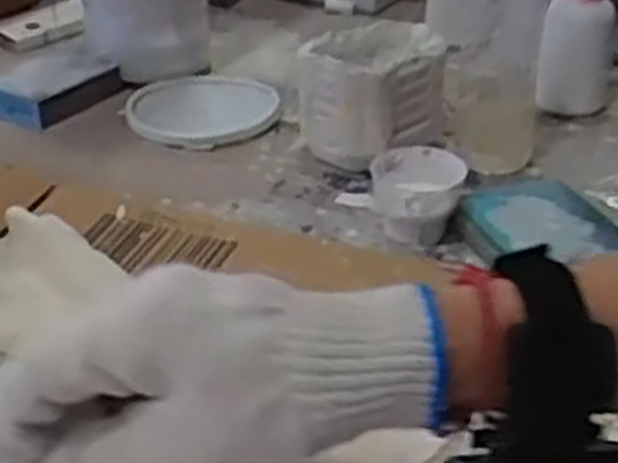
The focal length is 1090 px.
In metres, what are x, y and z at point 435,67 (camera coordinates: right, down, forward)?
(0.095, -0.122, 0.822)

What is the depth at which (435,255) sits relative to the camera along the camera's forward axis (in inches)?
28.99

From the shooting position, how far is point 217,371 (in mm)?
325

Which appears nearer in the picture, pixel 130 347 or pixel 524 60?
pixel 130 347

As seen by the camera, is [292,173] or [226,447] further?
[292,173]

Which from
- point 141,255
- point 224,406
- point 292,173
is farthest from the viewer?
point 292,173

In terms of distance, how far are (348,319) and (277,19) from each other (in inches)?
32.38

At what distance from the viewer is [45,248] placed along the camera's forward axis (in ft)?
1.858

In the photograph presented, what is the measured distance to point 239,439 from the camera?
32.4 centimetres

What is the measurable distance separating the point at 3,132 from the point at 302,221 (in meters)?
0.255

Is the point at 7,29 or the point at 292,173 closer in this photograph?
the point at 292,173

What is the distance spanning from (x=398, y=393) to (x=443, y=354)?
19 millimetres

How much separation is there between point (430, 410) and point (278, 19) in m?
0.835

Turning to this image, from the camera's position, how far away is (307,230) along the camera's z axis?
765mm

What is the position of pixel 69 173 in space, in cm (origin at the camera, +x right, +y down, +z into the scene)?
(-17.4, -4.2, 80.0)

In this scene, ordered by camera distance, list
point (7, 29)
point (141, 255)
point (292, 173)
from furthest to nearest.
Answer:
point (7, 29) > point (292, 173) > point (141, 255)

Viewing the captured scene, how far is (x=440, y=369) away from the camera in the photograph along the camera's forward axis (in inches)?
13.20

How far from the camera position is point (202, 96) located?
93.6 cm

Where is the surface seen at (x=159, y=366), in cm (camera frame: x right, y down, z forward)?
(-4.5, 4.1, 32.8)

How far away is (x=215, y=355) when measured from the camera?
32.5 cm

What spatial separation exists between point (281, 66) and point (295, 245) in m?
0.376

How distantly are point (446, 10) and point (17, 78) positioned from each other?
0.361m

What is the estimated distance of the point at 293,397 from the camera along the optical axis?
1.060 ft
